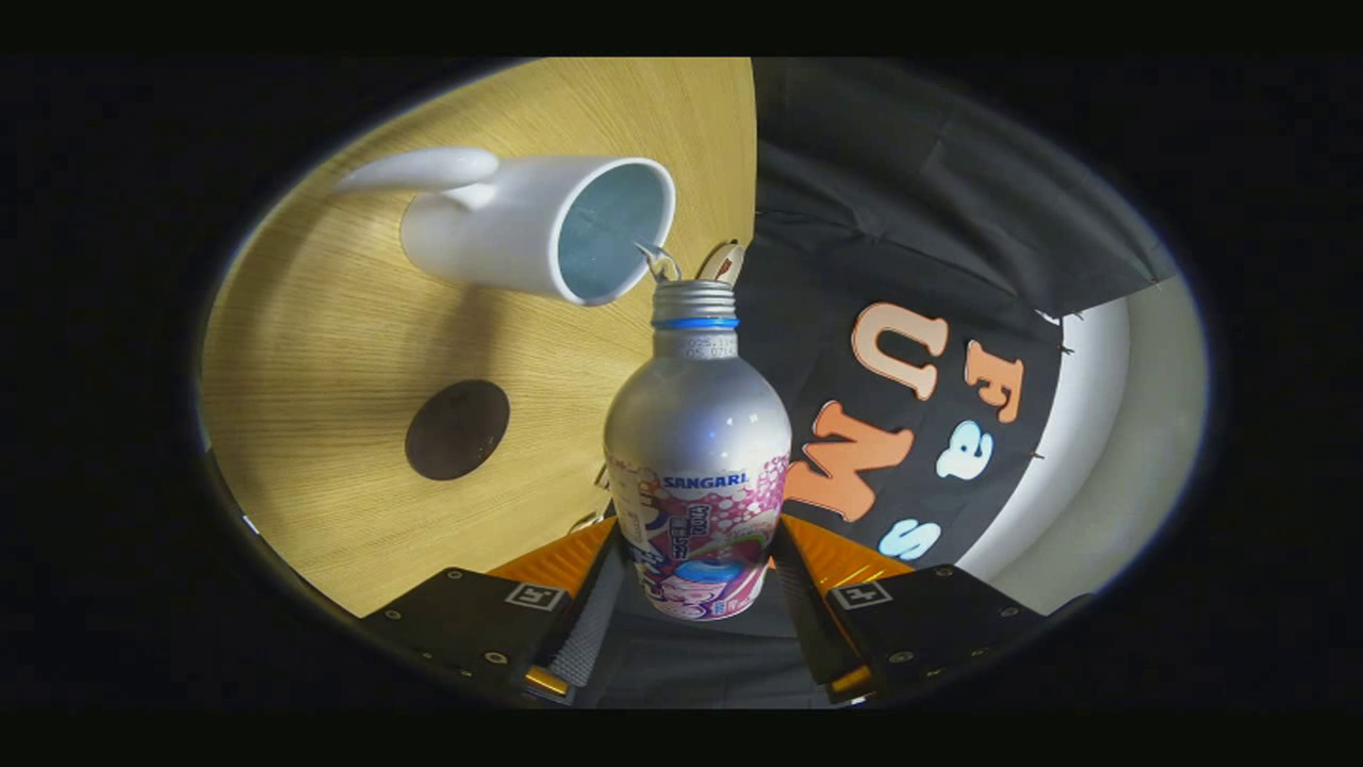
If I'm looking through this camera, how far away is the silver bottle at x=698, y=424? A rough figure will do.
10 cm
Is the breadth of the silver bottle at x=698, y=424 smaller than 2.6 cm? Yes or no?
no
